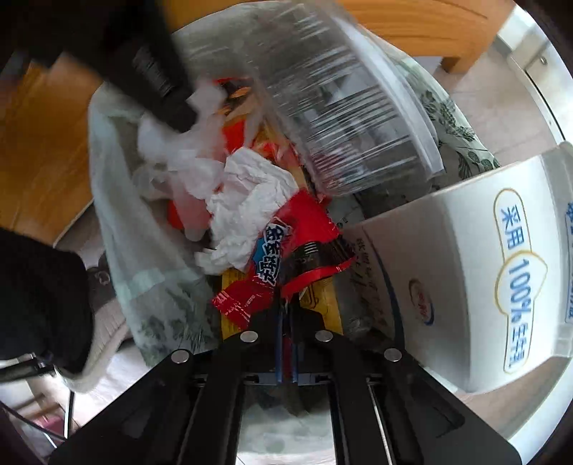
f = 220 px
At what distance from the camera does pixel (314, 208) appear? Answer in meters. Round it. Roughly 0.11 m from the viewpoint.
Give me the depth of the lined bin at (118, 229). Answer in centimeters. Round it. 9 cm, roughly.
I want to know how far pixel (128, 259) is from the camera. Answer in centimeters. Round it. The camera is 9 cm from pixel (128, 259).
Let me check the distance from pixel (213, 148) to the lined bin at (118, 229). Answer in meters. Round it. Best guess: 0.07 m.
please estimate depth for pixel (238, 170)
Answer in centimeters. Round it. The depth is 12 cm.
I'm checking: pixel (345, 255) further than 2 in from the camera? yep
